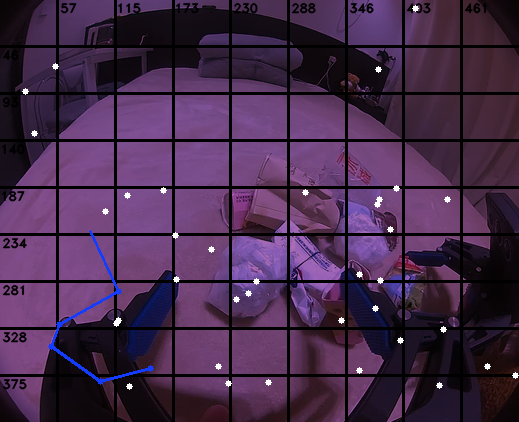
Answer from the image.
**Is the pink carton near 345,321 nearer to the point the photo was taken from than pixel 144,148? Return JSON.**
{"value": true}

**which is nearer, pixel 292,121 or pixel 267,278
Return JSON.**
{"value": "pixel 267,278"}

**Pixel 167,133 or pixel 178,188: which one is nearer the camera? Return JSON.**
{"value": "pixel 178,188"}

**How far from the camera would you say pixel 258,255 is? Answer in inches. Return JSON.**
{"value_in": 4.5}

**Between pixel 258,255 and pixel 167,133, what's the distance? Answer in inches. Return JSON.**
{"value_in": 12.1}

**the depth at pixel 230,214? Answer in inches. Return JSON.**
{"value_in": 7.5}

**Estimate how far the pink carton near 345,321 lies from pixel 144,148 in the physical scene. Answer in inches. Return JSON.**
{"value_in": 13.2}

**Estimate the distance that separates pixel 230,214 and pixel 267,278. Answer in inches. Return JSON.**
{"value_in": 3.7}

